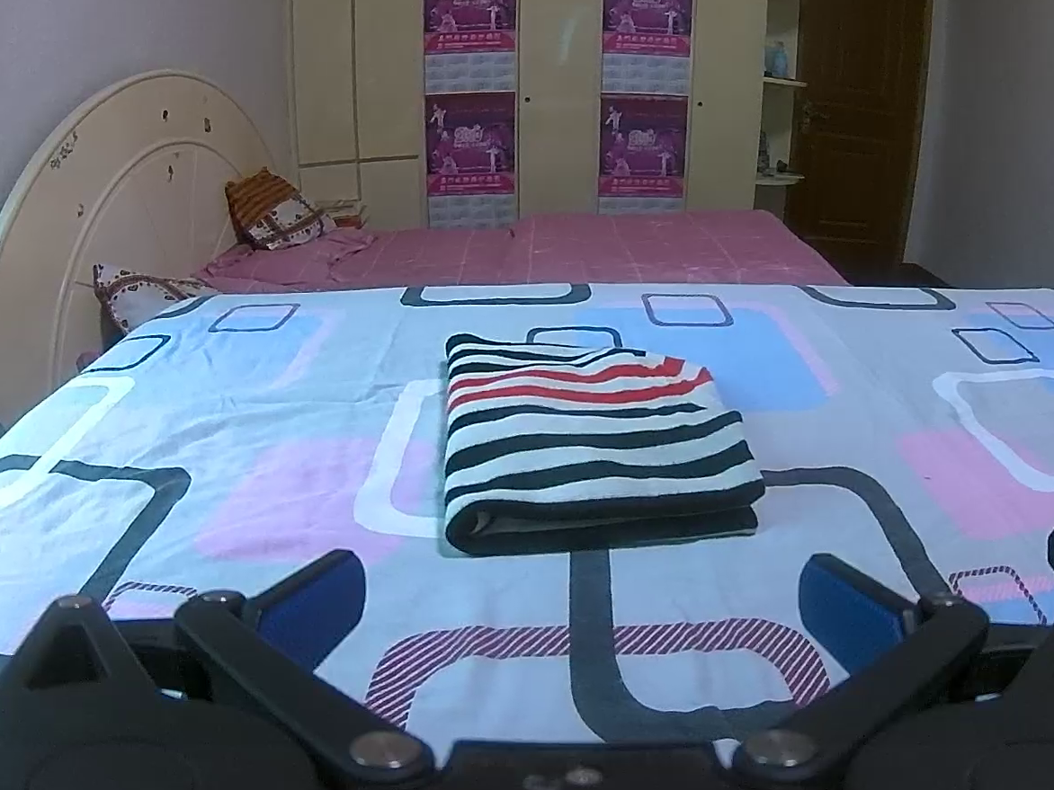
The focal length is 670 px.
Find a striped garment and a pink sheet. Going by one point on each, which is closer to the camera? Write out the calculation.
Striped garment: pixel (590, 445), depth ≈ 44.4 cm
Pink sheet: pixel (601, 237), depth ≈ 201.9 cm
Depths: 44.4 < 201.9
Closer: striped garment
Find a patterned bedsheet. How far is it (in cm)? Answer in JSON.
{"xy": [915, 509], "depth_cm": 45.1}
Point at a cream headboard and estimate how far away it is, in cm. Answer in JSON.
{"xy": [114, 194], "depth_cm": 119.8}
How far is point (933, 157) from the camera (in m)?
3.339
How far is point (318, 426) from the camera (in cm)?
52.3
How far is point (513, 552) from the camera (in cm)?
38.0
